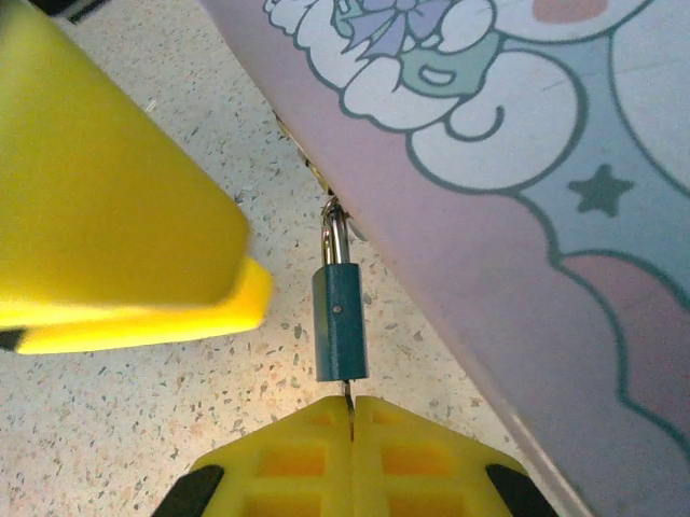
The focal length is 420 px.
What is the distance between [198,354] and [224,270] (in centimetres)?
10.6

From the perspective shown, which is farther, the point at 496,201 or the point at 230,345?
the point at 230,345

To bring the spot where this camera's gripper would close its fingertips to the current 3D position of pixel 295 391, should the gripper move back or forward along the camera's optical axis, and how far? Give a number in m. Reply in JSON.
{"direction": "forward", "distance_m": 0.041}

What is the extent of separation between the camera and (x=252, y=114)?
8.06 inches

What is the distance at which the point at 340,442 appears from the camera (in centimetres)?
7.1

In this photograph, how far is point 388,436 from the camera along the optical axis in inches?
2.87

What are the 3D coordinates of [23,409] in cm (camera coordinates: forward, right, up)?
(19.1, -14.8, -6.7)

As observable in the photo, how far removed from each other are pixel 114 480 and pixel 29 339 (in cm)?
7.9

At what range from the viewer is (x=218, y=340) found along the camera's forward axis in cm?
15.6

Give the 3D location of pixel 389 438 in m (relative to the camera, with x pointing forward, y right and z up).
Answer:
(0.072, 0.007, -0.030)

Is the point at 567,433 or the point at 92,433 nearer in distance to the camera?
the point at 567,433

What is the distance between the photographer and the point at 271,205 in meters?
0.17

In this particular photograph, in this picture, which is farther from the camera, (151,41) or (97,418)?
(151,41)

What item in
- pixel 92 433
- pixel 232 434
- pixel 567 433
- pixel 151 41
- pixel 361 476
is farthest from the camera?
pixel 151 41

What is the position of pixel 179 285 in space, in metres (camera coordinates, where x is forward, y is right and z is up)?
(0.058, -0.023, -0.003)

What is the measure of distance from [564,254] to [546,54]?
2.4 centimetres

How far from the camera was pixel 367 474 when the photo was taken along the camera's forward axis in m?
0.06

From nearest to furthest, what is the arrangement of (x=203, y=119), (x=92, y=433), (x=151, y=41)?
(x=92, y=433)
(x=203, y=119)
(x=151, y=41)

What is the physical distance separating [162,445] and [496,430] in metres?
0.11

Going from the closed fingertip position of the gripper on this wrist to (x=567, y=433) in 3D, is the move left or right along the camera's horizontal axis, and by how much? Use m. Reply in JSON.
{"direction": "right", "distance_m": 0.019}

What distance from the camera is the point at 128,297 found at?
0.173 ft

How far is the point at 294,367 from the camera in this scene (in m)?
0.14

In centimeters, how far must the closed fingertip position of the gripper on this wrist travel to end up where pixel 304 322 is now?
5.4

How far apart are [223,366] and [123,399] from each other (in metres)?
0.05

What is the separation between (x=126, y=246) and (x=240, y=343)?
104 millimetres

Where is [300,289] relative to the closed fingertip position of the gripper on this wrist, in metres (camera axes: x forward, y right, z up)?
(0.056, -0.018, 0.025)

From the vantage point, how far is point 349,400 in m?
0.09
